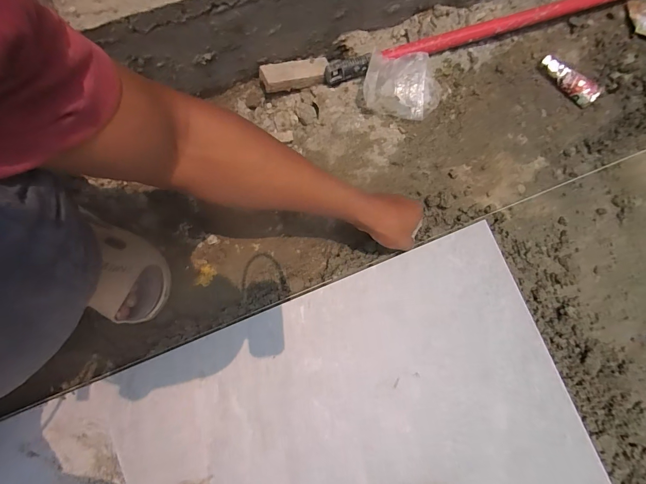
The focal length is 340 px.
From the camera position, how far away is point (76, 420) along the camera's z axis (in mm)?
454

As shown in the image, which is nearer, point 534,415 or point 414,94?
point 534,415

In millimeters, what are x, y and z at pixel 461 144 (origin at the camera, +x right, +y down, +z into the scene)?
(236, -167, 583)

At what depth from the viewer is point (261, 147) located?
1.074 feet

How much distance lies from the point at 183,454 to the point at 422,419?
0.325m

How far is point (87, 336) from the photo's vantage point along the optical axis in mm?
520

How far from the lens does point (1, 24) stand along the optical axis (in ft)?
0.425

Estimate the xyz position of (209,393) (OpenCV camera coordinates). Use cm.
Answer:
(-15.4, 20.6, 46.3)

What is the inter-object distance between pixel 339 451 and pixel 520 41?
0.734m

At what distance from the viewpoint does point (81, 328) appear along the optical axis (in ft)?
1.713

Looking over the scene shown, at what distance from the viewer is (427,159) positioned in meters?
0.576

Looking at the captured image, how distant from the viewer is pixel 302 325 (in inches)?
18.90

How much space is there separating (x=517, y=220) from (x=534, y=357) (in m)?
0.219

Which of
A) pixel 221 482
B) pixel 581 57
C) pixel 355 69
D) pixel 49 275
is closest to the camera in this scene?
pixel 49 275

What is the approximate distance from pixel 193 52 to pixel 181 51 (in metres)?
0.015

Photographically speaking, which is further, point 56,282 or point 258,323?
point 258,323

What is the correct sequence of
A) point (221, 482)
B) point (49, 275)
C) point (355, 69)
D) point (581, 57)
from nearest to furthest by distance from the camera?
point (49, 275)
point (221, 482)
point (355, 69)
point (581, 57)

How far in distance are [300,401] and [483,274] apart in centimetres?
31.9

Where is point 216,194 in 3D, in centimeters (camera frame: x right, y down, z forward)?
(-10.2, -4.5, 32.4)

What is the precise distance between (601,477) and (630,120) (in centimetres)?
55.9

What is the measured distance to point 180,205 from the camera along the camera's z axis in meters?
0.548

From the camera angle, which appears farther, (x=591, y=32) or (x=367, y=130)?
(x=591, y=32)

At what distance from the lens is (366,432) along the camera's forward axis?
18.25 inches
